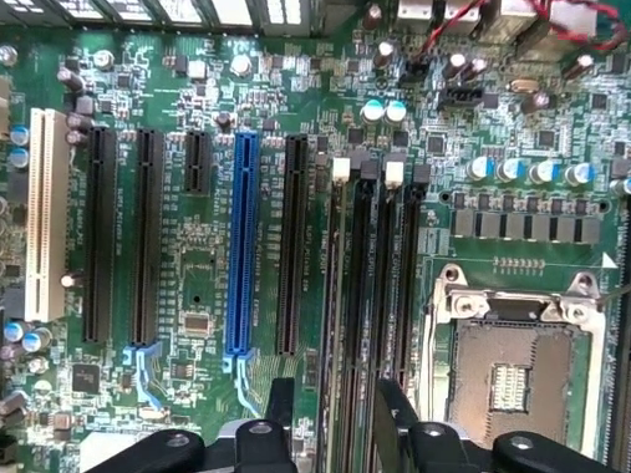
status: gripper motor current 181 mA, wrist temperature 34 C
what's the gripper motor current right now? the gripper motor current is 181 mA.
What's the camera depth reading for the spot at pixel [499, 397]? No need to be exact. ~0.21 m
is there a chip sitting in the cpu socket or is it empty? the cpu socket is empty.
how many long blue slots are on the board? just one
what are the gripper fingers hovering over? a green circuit board
